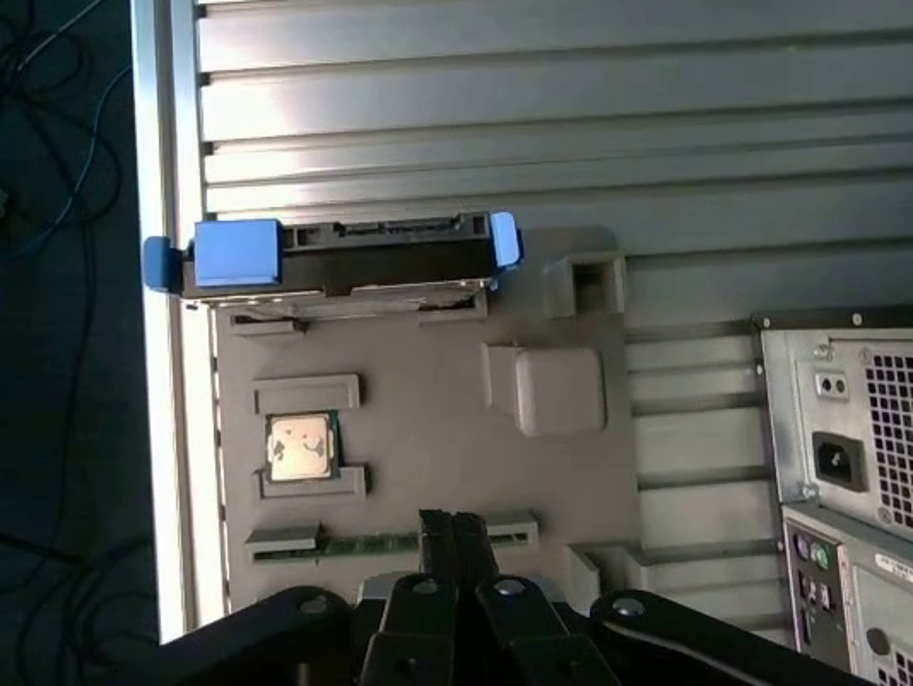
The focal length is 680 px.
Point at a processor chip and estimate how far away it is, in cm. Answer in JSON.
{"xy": [300, 438], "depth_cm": 34.8}
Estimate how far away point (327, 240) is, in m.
0.216
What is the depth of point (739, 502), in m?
0.364
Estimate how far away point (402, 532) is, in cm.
35.2
